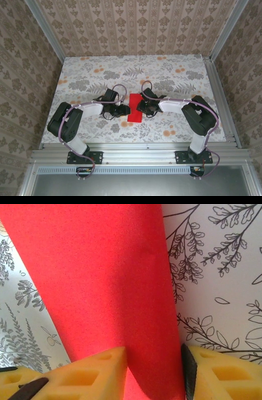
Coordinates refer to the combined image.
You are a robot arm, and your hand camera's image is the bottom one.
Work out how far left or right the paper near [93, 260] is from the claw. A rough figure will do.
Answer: 3 cm left
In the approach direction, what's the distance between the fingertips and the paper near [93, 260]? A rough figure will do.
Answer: 2 cm
